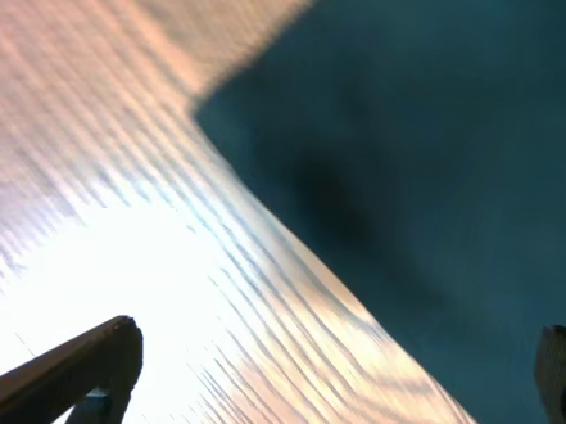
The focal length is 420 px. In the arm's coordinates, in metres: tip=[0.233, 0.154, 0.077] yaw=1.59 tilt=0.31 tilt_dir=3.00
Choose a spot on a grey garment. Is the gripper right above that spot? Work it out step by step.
Grey garment: at (481, 127)
Spot straight below the gripper: (330, 241)
Gap right in the image: about 0.063 m
Gap up in the image: about 0.049 m
Image right, in the arm's axes = (cos(yaw), sin(yaw)) = (cos(1.59), sin(1.59)) = (-0.019, 1.000)
Image up, in the arm's axes = (-sin(yaw), cos(yaw)) = (-1.000, -0.019)
Move = gap right * image right + gap up * image up = 0.063 * (-0.019, 1.000) + 0.049 * (-1.000, -0.019) = (-0.050, 0.062) m
Goal = tip + move = (0.233, 0.154) + (-0.050, 0.062) = (0.183, 0.216) m
Length of the move = sqrt((-0.050)^2 + 0.062^2) = 0.080 m
Lined up (within 0.02 m)? 0.080 >= 0.02, so no
